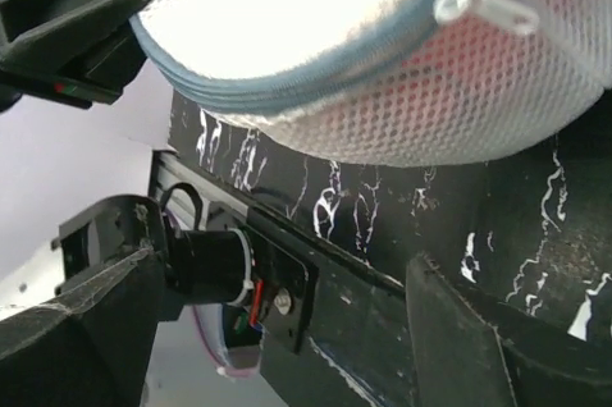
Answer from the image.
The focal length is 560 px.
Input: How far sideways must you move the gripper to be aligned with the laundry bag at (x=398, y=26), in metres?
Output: Taken left-right from the claw, the laundry bag at (x=398, y=26) is located 0.03 m right.
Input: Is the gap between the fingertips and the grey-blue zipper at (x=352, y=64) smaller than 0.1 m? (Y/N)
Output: Y
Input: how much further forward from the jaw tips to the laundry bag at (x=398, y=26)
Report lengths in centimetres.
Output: In the gripper's forward direction, the gap from the tips to the laundry bag at (x=398, y=26) measures 3 cm.
